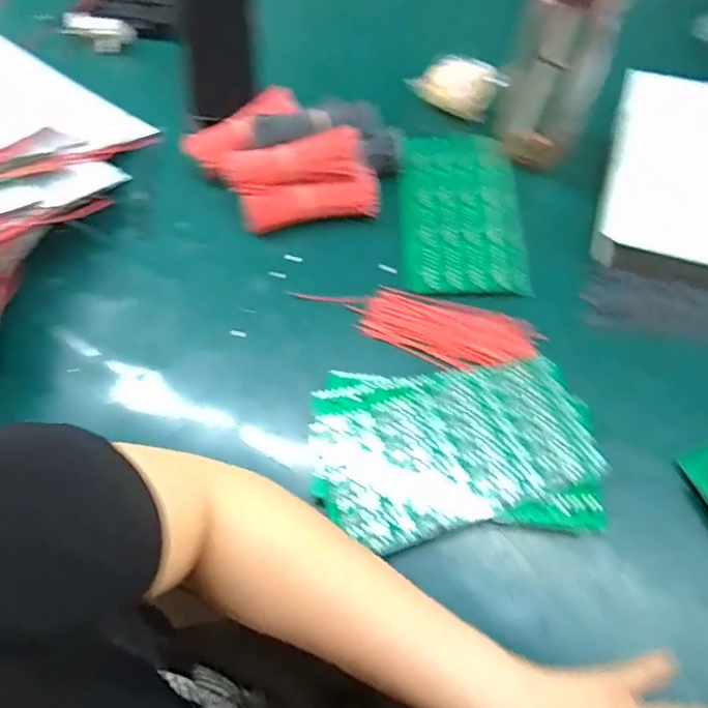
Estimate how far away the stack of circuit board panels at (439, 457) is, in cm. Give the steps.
Opposite edges: (312, 487), (608, 466)
Actual size ≈ 22.2 cm
Size in the image = √((608 − 312)² + (487 − 466)²) = 297 px
Focal length ≈ 580 px
Distance = focal length × actual size / size in the image = 580 × 22.2 / 297 = 43.4 cm
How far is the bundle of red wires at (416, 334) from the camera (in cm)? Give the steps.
Opposite edges: (289, 294), (537, 349)
Actual size ≈ 21.4 cm
Size in the image = √((537 − 289)² + (349 − 294)²) = 254 px
Distance = focal length × actual size / size in the image = 580 × 21.4 / 254 = 48.9 cm
